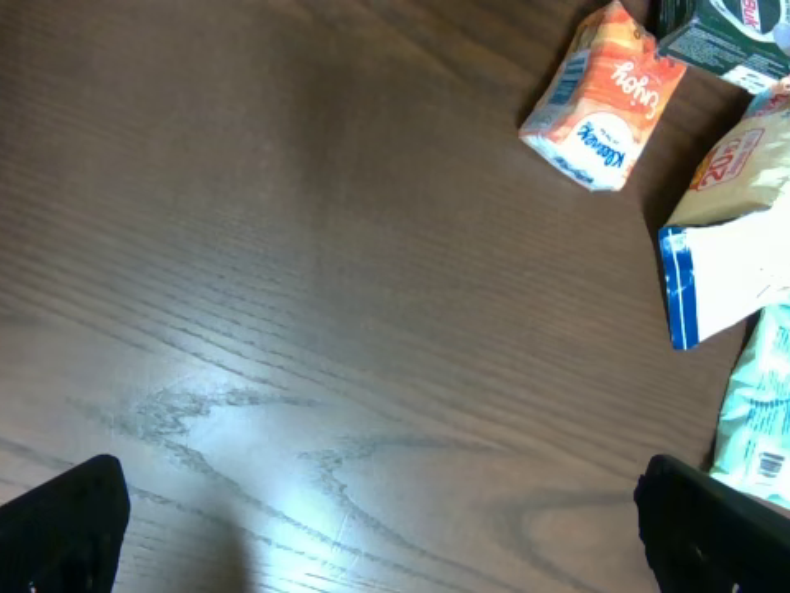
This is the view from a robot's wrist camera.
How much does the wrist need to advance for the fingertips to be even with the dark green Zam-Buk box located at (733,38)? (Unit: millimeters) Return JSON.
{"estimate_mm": 194}
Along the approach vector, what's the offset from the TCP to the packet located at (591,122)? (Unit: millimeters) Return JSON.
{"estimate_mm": 184}
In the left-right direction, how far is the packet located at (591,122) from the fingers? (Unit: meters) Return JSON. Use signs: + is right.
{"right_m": 0.098}
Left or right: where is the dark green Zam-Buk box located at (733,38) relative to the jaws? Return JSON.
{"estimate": "right"}
